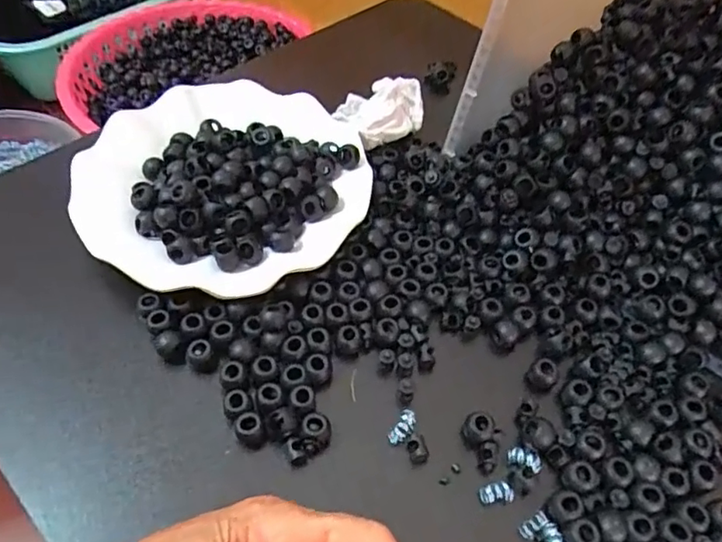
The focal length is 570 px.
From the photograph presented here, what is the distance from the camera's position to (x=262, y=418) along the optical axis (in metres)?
0.28

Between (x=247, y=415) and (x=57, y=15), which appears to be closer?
(x=247, y=415)

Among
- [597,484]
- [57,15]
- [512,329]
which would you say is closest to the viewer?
[597,484]

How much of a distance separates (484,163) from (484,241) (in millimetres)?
51

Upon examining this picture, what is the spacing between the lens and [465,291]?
33.3 cm

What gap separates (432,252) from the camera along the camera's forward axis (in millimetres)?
350

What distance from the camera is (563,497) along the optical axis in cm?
26.3

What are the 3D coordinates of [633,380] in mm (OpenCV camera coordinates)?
(146, 59, 307)

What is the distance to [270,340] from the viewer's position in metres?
0.31

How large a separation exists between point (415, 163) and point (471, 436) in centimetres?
18.7

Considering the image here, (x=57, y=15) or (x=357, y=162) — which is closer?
(x=357, y=162)

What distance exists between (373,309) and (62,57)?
2.064ft

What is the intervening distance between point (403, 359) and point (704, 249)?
19.3 cm

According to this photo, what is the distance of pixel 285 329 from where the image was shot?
12.13 inches

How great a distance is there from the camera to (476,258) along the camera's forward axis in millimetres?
350

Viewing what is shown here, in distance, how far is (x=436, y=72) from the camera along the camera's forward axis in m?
0.48

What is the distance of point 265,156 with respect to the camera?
37.3 centimetres

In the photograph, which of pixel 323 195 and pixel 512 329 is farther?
pixel 323 195

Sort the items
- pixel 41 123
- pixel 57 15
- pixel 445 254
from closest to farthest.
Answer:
pixel 445 254 < pixel 41 123 < pixel 57 15

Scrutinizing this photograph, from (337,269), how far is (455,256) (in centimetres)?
7.3

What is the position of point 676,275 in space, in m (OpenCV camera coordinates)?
(0.180, 0.002, 0.326)

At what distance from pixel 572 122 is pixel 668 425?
0.18 m

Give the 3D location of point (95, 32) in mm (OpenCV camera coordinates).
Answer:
(-336, -302, 722)
